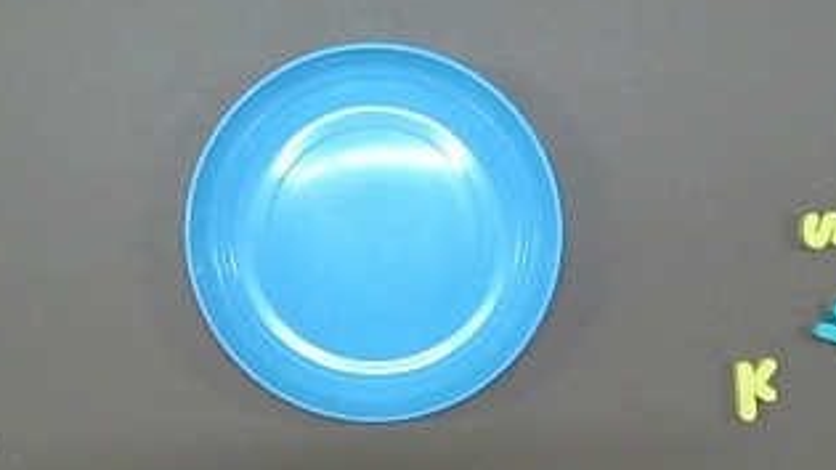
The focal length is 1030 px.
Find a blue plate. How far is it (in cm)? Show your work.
Pixel: (375, 200)
Edge pixels: (374, 43), (374, 420)
Size in pixels = 420 − 43 = 377 px
Actual size ≈ 19.8 cm
Depth = focal length × actual size ÷ size in pixels = 1030 × 19.8 ÷ 377 = 54.1 cm
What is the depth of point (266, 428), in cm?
57.4
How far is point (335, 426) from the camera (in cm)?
57.4
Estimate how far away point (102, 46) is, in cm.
55.2
